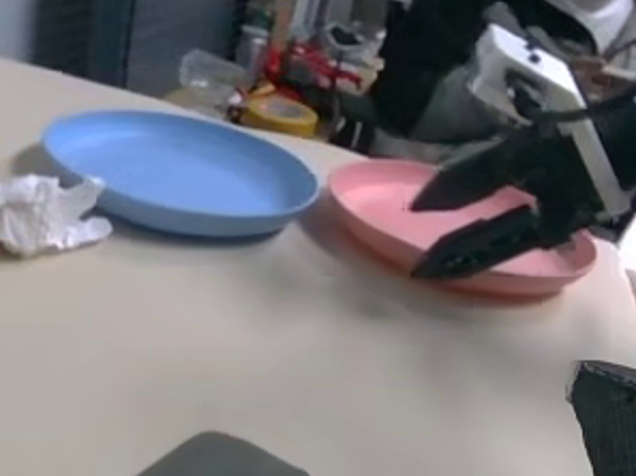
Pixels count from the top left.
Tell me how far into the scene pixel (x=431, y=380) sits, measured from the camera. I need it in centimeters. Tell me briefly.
43.8 centimeters or so.
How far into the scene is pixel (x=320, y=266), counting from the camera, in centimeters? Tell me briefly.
Its depth is about 53.5 centimeters.
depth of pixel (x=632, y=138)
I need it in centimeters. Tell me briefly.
Pixel (x=632, y=138) sits about 46.5 centimeters away.
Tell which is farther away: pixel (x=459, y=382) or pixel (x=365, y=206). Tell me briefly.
Pixel (x=365, y=206) lies farther out.
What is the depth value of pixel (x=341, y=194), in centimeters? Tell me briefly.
That's 63.8 centimeters.
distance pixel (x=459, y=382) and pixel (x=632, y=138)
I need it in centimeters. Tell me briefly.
Close to 15.5 centimeters.
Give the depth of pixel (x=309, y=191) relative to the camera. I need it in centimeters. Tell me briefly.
Estimated at 61.4 centimeters.
